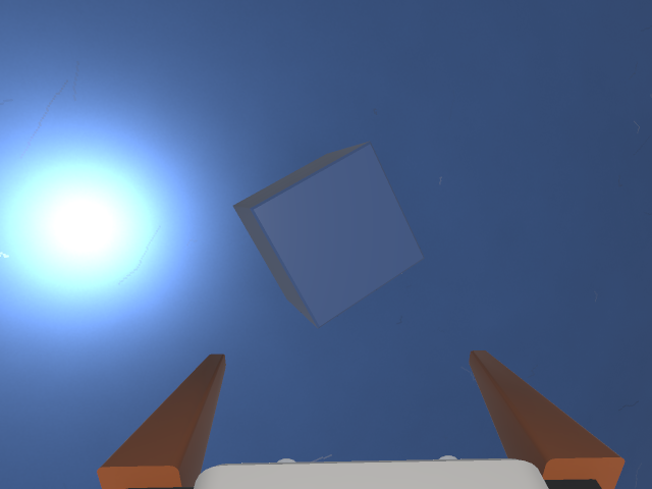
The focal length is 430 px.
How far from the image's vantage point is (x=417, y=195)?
0.169 metres

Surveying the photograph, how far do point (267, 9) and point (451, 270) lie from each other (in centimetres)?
12.0

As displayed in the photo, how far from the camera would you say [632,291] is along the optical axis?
21.4 cm

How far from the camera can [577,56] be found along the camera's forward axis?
18.7cm

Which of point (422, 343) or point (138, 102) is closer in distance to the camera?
point (138, 102)

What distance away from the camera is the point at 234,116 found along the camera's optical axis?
0.143 metres

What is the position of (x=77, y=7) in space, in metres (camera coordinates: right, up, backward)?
(-0.073, 0.070, -0.125)

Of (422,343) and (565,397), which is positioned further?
(565,397)

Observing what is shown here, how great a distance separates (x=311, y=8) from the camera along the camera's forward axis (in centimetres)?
14.7

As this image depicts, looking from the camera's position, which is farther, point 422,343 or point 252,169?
point 422,343

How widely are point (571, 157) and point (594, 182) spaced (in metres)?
0.019

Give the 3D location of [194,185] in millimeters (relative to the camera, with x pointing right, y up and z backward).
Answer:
(-44, 19, -141)

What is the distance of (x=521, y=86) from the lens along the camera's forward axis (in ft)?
0.588

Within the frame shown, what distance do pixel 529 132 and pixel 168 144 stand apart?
146 millimetres

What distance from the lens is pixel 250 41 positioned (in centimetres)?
14.2

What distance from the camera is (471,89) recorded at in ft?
0.563
